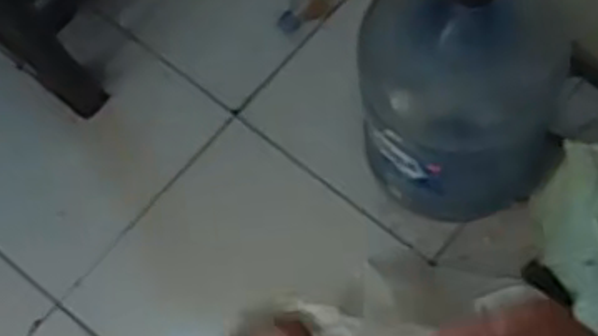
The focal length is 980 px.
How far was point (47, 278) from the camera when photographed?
4.902 ft

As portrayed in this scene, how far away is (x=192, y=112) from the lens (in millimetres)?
1569

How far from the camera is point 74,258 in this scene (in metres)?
1.507

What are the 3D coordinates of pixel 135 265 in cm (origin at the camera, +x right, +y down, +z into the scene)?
(-24.7, 14.9, 150.8)

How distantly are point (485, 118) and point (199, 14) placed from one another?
23.42 inches

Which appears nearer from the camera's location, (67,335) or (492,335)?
(492,335)

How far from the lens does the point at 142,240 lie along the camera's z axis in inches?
59.89

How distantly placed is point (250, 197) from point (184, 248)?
12.9 centimetres

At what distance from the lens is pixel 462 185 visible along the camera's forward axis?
1.345 meters

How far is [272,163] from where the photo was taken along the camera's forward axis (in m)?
1.533

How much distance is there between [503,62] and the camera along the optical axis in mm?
1200

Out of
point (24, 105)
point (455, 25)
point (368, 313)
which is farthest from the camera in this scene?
point (24, 105)

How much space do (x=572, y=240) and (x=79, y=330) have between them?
2.390 feet

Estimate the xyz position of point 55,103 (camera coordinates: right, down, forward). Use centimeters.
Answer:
(-38.3, -10.0, 160.0)

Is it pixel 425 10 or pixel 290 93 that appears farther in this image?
pixel 290 93

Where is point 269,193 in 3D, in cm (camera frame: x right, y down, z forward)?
(-4.6, 4.0, 152.3)

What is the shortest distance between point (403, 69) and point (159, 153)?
0.510 metres

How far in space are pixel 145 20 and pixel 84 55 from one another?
12.0 cm

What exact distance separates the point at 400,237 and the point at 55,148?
558 millimetres

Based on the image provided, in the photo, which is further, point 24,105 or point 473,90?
point 24,105

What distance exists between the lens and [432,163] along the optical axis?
127.5cm

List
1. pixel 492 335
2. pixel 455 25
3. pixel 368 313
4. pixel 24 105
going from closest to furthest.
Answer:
pixel 492 335 → pixel 455 25 → pixel 368 313 → pixel 24 105

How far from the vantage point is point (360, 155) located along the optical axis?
1.516 meters
